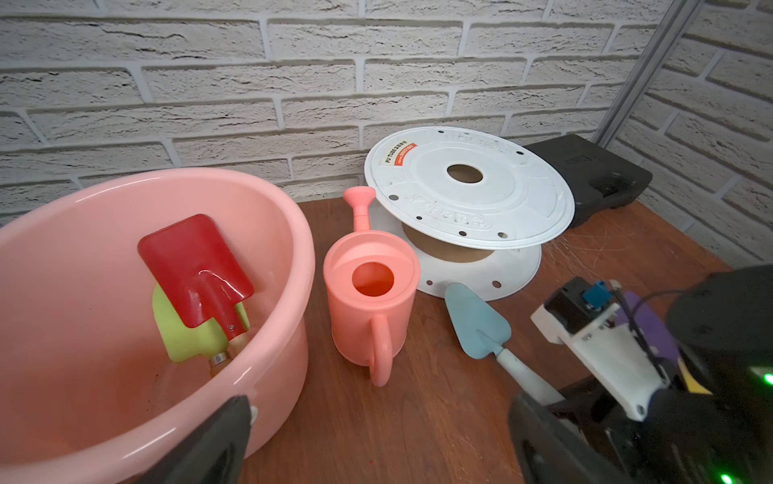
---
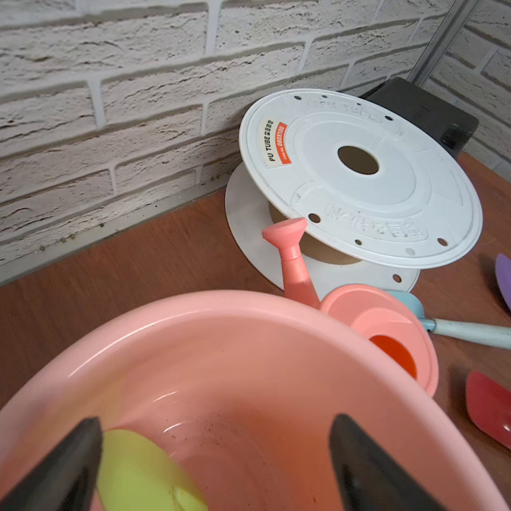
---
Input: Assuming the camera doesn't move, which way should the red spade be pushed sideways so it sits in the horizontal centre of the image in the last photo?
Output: left
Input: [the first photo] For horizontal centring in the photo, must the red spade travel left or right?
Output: right
